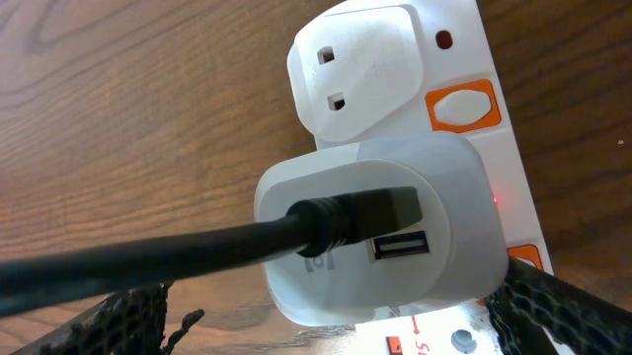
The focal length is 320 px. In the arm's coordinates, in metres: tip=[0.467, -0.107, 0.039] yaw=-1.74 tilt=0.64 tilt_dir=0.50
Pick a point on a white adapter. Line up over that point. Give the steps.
White adapter: at (416, 267)
Where the gripper would land: (312, 293)
Error right in the image: about 0.030 m
Error up in the image: about 0.012 m
Image right, in the arm's axes = (cos(yaw), sin(yaw)) = (cos(-1.74), sin(-1.74)) = (-0.168, -0.986)
Image up, in the arm's axes = (-sin(yaw), cos(yaw)) = (0.986, -0.168)
Move = error right * image right + error up * image up = 0.030 * (-0.168, -0.986) + 0.012 * (0.986, -0.168) = (0.007, -0.032) m
New position = tip + move = (0.467, -0.107) + (0.007, -0.032) = (0.474, -0.139) m
Length of the move = sqrt(0.007^2 + (-0.032)^2) = 0.033 m
Lined up to begin with (within 0.02 m)? 0.033 >= 0.02, so no
